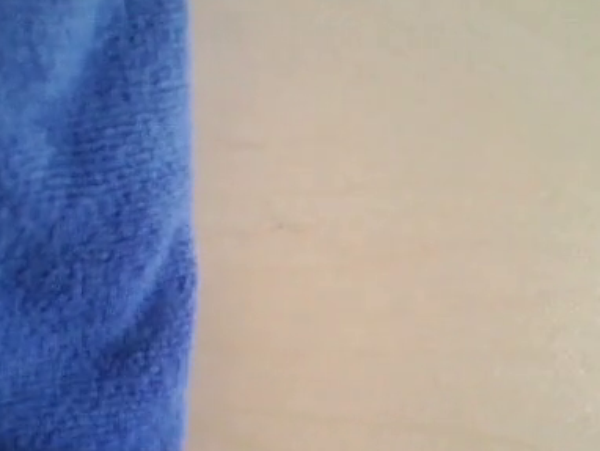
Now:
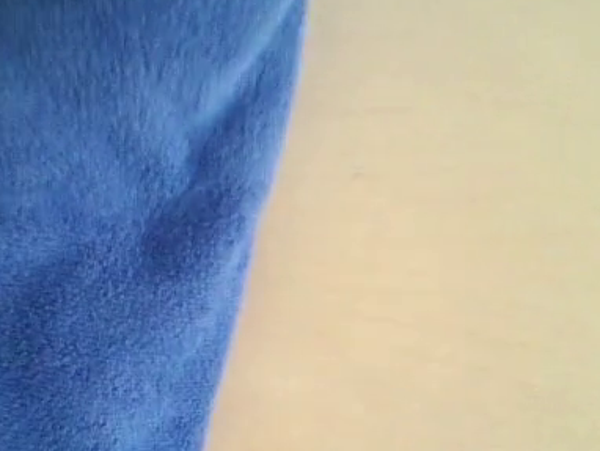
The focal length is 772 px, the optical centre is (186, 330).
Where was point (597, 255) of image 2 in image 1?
out of view
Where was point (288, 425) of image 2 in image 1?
out of view
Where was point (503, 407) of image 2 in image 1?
out of view
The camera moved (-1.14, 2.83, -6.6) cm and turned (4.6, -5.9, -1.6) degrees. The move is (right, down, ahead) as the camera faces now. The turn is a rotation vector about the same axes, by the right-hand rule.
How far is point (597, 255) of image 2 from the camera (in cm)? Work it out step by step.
In image 1: out of view, so can't triangulate
Depth by eye ≈ 20.0 cm
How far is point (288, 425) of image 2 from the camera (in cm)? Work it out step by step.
In image 1: out of view, so can't triangulate
Depth by eye ≈ 20.6 cm
